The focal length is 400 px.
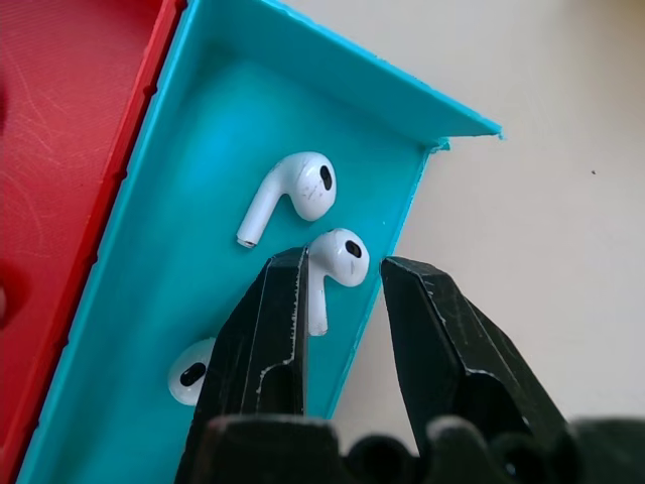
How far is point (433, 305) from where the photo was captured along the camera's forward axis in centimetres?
7.3

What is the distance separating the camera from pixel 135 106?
7.6 centimetres

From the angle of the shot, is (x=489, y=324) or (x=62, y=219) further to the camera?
(x=62, y=219)

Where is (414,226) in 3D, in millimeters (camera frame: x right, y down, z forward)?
(32, -5, 129)

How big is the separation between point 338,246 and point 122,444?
3.22 inches

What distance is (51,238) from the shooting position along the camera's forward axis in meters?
0.096

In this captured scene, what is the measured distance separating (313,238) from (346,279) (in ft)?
0.053

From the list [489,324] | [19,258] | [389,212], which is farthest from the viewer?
[389,212]

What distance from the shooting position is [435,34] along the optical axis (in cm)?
11.9

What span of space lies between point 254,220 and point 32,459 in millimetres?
70

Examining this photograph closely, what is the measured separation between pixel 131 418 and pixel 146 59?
9.3cm

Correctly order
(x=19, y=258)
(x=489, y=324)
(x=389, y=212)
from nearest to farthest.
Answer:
(x=489, y=324)
(x=19, y=258)
(x=389, y=212)

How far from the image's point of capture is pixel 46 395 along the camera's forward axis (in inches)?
3.10

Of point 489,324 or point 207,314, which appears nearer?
point 489,324

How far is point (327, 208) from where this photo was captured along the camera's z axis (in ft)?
0.363

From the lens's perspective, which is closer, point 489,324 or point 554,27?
point 489,324

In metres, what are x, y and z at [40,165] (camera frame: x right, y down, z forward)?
(-0.065, -0.018, 0.094)

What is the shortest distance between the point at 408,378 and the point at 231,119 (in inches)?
3.12

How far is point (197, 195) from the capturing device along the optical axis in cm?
10.8

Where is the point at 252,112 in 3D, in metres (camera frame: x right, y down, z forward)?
(-0.018, -0.036, 0.110)

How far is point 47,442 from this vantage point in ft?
0.272

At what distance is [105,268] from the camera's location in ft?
0.257

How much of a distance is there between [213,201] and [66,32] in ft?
0.168
